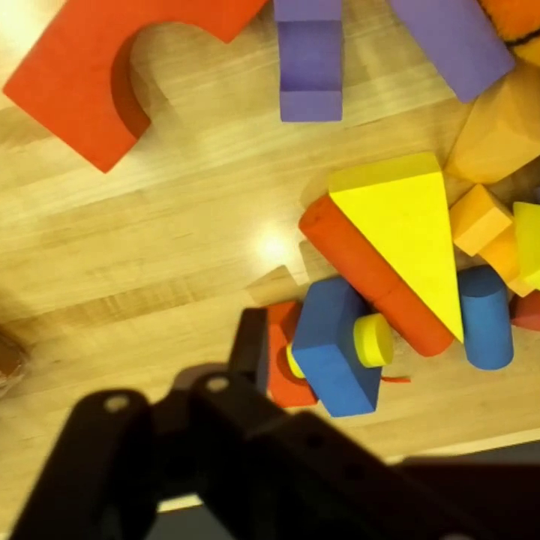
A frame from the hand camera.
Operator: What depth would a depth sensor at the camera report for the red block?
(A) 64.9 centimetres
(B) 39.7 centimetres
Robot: (B) 39.7 centimetres
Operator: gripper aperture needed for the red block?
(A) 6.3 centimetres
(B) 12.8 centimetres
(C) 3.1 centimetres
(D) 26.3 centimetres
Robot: (C) 3.1 centimetres
